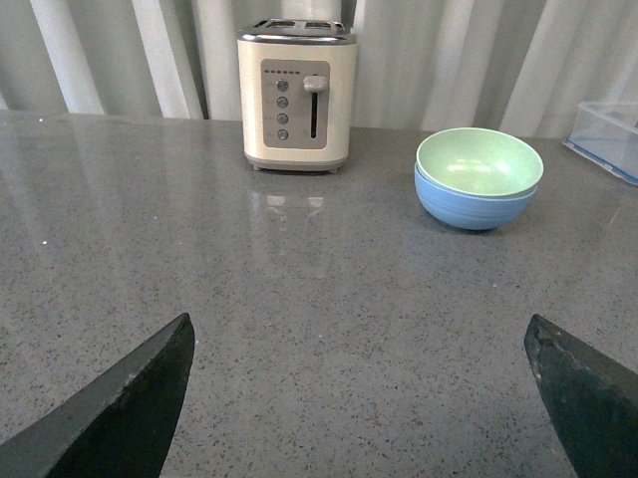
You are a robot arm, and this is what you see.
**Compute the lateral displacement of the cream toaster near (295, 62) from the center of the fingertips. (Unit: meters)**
Left: 0.036 m

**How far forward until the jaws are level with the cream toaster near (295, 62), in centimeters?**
Around 44.5 cm

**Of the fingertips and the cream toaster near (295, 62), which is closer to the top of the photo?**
The cream toaster near (295, 62)

